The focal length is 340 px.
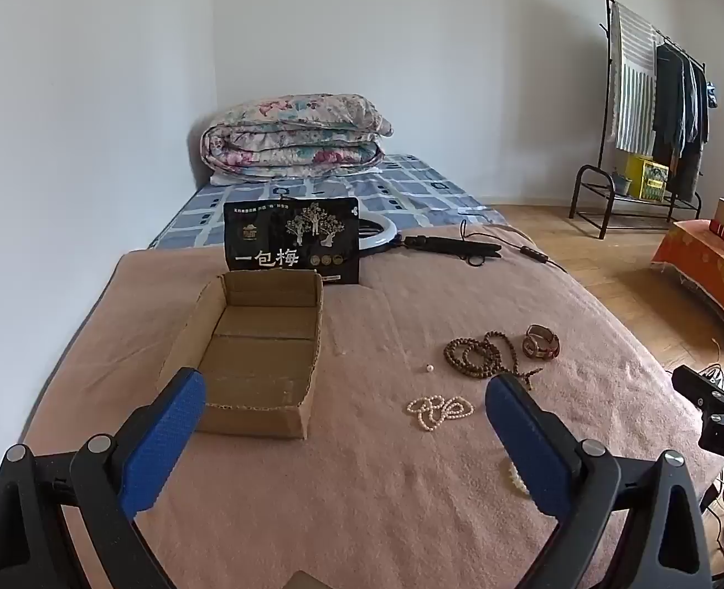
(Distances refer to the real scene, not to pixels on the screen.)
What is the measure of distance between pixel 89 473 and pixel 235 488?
0.286 metres

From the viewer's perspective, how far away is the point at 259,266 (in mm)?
575

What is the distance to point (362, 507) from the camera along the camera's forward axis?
0.920 feet

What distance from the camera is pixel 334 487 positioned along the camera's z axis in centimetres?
29.8

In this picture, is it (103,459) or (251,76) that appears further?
(251,76)

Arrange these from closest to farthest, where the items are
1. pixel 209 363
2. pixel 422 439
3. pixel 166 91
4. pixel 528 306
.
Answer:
pixel 422 439 < pixel 209 363 < pixel 528 306 < pixel 166 91

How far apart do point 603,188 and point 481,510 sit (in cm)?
227.1

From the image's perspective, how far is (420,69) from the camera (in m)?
1.517

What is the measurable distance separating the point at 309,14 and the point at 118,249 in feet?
4.843

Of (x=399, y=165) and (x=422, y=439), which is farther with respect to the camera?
(x=399, y=165)

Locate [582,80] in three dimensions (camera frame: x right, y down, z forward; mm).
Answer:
(1520, -1401, 1603)

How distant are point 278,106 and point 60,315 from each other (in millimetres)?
1047

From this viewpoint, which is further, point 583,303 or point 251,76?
point 251,76

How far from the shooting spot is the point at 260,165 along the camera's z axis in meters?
1.204

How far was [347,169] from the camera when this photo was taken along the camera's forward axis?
1.301 meters

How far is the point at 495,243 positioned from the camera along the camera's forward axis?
70.7cm

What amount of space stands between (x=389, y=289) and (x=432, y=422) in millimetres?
280

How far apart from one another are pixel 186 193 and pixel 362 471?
1147 mm

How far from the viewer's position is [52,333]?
0.386 m

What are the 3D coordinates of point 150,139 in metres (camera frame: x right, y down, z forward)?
(-0.595, -0.434, 0.757)

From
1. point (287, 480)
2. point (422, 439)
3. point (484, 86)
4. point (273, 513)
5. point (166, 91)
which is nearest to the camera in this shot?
point (273, 513)

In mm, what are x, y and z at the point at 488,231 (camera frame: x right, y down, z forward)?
(321, -156, 813)

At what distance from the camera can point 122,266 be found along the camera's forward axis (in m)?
0.614
